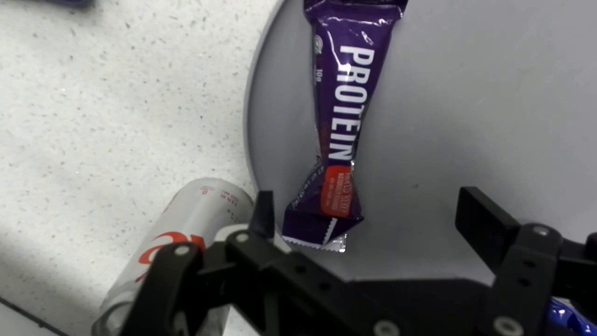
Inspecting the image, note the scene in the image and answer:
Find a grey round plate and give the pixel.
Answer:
(419, 116)

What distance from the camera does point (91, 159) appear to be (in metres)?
0.231

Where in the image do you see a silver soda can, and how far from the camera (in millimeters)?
[187, 233], 174 millimeters

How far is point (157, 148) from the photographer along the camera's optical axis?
22.4cm

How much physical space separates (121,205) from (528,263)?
24.7 cm

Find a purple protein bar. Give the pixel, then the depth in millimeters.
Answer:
(347, 102), 170 millimeters

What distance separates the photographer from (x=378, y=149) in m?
0.212

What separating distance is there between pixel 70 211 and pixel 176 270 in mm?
206

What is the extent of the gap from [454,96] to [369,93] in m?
0.056

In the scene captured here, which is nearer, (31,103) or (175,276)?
(175,276)

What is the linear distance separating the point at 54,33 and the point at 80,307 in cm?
23.2

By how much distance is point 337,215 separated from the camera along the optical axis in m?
0.198

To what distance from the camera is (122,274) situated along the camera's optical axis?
158mm

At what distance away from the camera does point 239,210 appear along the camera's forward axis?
214 mm

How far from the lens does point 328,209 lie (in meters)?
0.195

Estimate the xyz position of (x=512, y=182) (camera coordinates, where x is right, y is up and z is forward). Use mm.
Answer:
(134, -11, 216)

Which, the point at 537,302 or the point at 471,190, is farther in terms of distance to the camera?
the point at 471,190

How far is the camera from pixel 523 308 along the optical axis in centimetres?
7.3

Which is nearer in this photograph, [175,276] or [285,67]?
[175,276]

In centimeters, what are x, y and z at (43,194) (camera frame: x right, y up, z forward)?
(-18.7, -2.2, 24.6)
